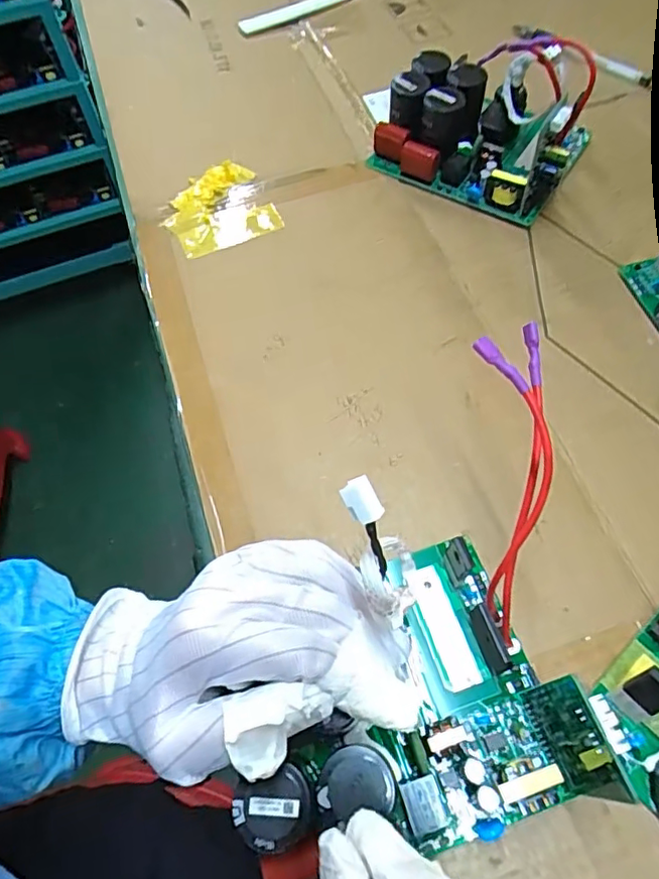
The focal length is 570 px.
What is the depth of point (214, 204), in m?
0.422
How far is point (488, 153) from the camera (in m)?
0.373
